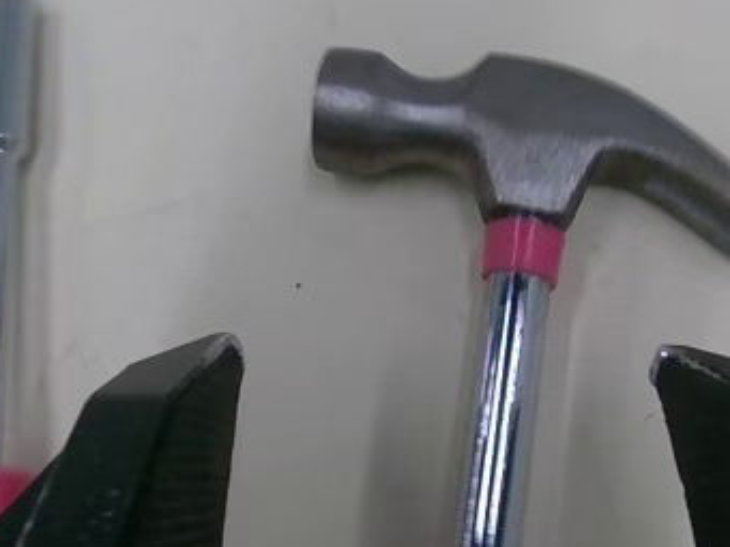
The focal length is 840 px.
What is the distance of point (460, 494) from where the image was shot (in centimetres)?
12.1

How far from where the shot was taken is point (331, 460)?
0.127 metres

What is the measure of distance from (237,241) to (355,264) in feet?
0.067

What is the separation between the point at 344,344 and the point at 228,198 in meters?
0.033

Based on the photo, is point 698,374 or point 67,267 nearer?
point 698,374

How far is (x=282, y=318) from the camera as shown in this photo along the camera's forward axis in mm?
136

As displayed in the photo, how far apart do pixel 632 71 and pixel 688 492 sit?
0.073m

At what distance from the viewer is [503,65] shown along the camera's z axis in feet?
0.430

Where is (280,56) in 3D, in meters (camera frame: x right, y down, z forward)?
(-0.015, -0.038, 0.151)

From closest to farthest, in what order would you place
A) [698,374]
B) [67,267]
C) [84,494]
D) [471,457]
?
[84,494]
[698,374]
[471,457]
[67,267]

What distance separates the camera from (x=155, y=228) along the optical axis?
5.64 inches

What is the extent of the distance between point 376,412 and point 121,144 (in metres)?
0.066

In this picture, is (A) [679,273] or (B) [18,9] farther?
(B) [18,9]

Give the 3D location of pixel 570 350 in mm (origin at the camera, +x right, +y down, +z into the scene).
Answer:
(32, 12, 128)

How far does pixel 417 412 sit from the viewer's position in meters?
0.128

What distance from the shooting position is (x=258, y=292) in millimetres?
138

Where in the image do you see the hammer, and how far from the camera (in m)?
(527,140), 0.128 m

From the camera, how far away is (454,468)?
0.125 meters
